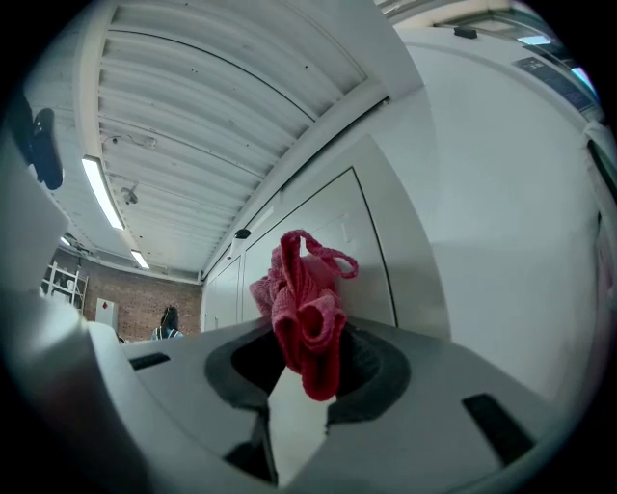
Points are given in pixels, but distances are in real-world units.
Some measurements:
[INFO] distance from pixel (274, 246) to pixel (252, 172): 53 in
[INFO] camera-to-pixel (180, 176) distance: 43 in
[INFO] dist pixel (206, 180) to pixel (395, 236): 67 in
[INFO] camera range gap pixel (206, 180) over pixel (294, 251): 45 in
[INFO] nearer to lens (pixel (252, 172) / pixel (274, 246)): Pixel (274, 246)
[INFO] distance from camera to pixel (402, 318): 3 in
[INFO] measured depth of pixel (395, 236): 4 in
